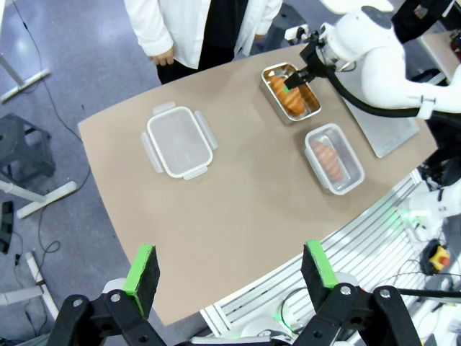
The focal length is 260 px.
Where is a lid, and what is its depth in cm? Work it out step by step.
Position in the image: (180, 141)
Opposite edges: (156, 154), (203, 132)
Apparent size = √((203 − 156)² + (154 − 132)²) = 52 px
Real size ≈ 13.7 cm
Distance from the camera = focal length × real size / apparent size = 260 × 13.7 / 52 = 68.5 cm
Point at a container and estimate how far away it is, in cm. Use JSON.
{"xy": [334, 158], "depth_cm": 72.1}
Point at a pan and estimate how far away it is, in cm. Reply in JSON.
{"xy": [310, 99], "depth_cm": 74.8}
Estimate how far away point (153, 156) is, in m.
0.658
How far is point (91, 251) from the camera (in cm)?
137.1
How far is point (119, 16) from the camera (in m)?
1.799
